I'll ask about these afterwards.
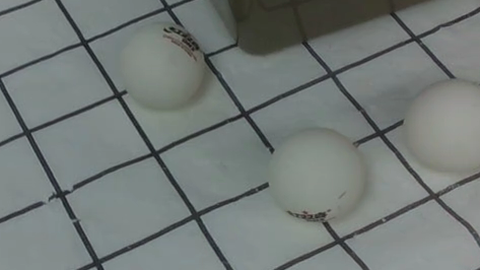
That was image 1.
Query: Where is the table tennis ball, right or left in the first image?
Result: Right
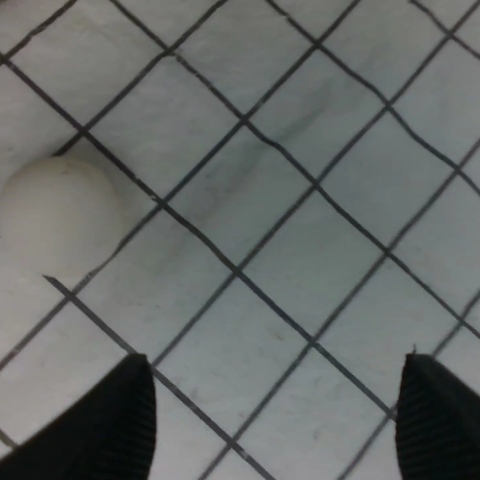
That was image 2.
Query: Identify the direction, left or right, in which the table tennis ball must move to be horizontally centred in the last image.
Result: Right
